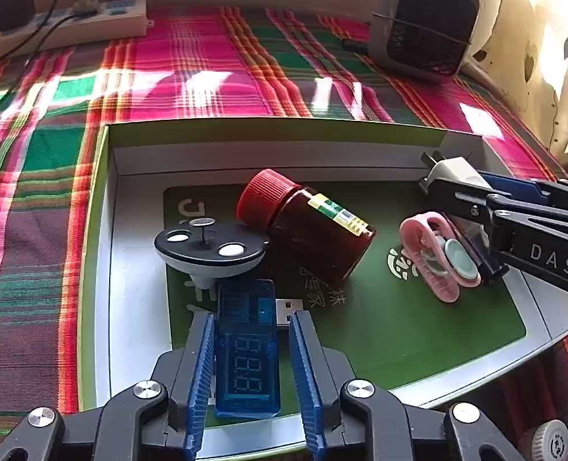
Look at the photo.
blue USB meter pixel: <247, 346>
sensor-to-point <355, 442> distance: 0.067 m
